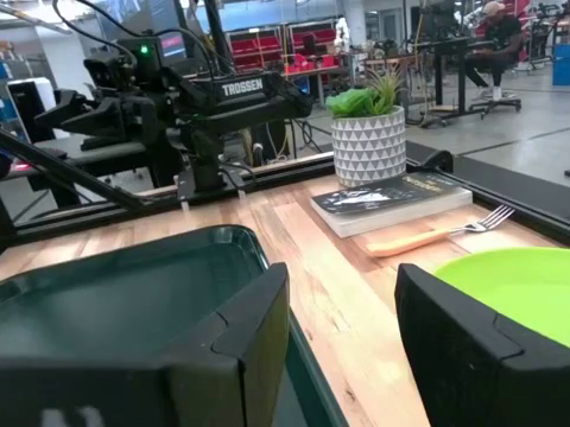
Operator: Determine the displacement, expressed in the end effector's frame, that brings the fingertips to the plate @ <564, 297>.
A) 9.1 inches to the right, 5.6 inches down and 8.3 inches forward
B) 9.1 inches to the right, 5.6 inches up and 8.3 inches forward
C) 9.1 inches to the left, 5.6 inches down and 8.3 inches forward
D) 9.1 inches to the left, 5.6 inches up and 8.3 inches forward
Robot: A)
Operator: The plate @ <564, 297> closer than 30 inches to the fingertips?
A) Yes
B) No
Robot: A)
